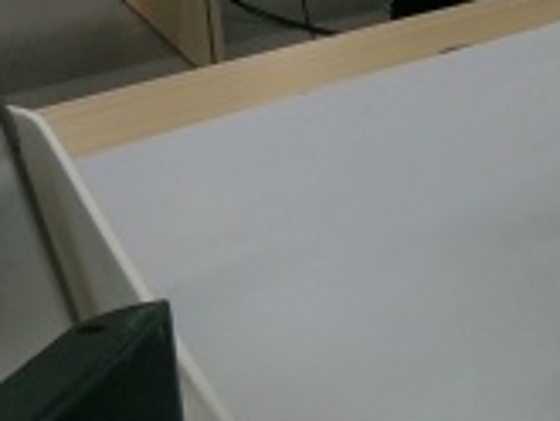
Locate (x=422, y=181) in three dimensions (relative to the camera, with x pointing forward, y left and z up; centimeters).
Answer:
(38.7, -7.6, 1.5)

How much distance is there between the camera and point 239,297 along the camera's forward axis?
324mm

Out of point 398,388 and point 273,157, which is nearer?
point 398,388

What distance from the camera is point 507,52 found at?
0.509 meters

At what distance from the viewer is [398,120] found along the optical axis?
0.437m

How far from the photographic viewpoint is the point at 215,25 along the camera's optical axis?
72.82 inches

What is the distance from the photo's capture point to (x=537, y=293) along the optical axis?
0.315m

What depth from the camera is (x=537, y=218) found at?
1.174 ft

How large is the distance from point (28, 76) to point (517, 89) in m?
1.650

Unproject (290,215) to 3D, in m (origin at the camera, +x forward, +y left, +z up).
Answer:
(0.368, -0.006, -0.003)

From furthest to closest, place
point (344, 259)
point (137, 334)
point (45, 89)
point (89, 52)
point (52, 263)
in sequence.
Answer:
1. point (89, 52)
2. point (45, 89)
3. point (344, 259)
4. point (52, 263)
5. point (137, 334)

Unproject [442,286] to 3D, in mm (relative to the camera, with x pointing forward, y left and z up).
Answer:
(322, -73, -34)

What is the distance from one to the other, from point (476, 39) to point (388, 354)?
1.171 feet

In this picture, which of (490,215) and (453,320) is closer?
(453,320)

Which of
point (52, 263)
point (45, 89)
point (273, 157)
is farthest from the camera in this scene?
point (45, 89)

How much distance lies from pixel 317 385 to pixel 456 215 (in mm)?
127

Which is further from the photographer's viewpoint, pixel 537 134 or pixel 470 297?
pixel 537 134

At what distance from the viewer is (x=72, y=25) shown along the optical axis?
2.154 m

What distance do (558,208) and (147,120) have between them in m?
0.257

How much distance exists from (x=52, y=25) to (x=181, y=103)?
1.781m

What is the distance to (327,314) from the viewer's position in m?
0.312

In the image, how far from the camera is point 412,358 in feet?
0.948

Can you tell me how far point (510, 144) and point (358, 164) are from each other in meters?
0.092
